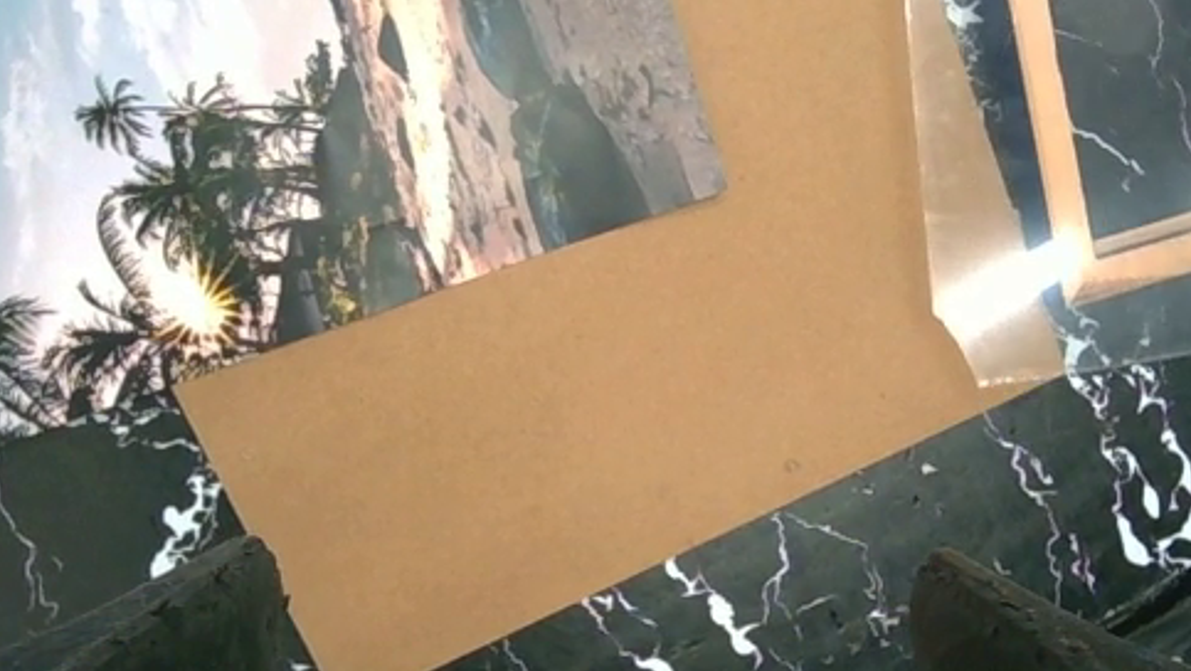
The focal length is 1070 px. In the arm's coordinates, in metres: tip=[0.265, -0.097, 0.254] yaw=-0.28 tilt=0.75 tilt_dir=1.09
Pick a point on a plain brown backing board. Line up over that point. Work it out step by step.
Plain brown backing board: pixel (494, 447)
Going straight down, the gripper lands at: (483, 390)
Gap right in the image ≈ 0.004 m
Gap up in the image ≈ -0.021 m
Image right, in the arm's axes = (cos(yaw), sin(yaw)) = (cos(-0.28), sin(-0.28)) = (0.961, -0.276)
Image up, in the arm's axes = (-sin(yaw), cos(yaw)) = (0.276, 0.961)
Move = gap right × image right + gap up × image up = 0.004 × (0.961, -0.276) + (-0.021) × (0.276, 0.961) = (-0.002, -0.021) m
New position = tip + move = (0.265, -0.097) + (-0.002, -0.021) = (0.263, -0.118) m
Distance to move = √((-0.002)² + (-0.021)²) = 0.021 m
Already lined up (within 0.02 m)? 0.021 ≥ 0.02, so no
